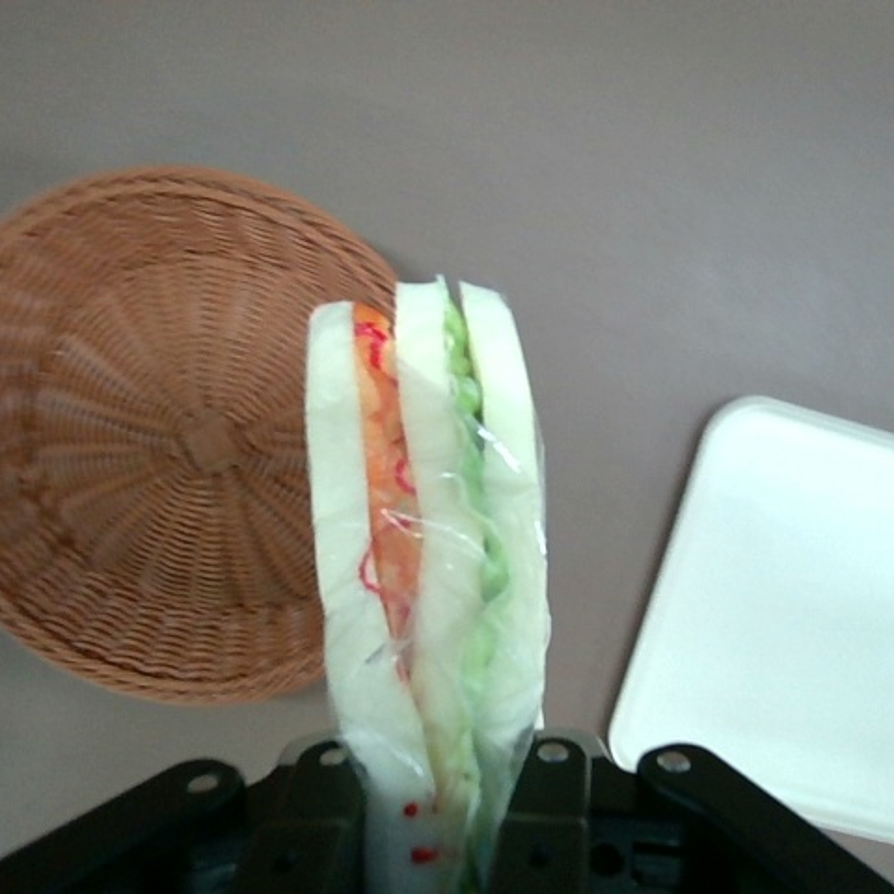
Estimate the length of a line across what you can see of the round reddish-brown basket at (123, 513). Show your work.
Physical size ≈ 28.4 cm
Opposite edges: (91, 681), (190, 169)
Size in the image = √((190 − 91)² + (681 − 169)²) = 521 px
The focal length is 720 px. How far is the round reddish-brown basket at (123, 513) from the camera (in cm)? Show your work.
Distance = focal length × physical size ÷ size in the image = 720 × 28.4 ÷ 521 = 39.2 cm
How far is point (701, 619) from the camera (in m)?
0.47
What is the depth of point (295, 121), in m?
0.41
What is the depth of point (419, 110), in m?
0.42
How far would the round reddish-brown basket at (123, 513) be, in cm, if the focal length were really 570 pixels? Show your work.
Distance = focal length × physical size ÷ size in the image = 570 × 28.4 ÷ 521 = 31.1 cm
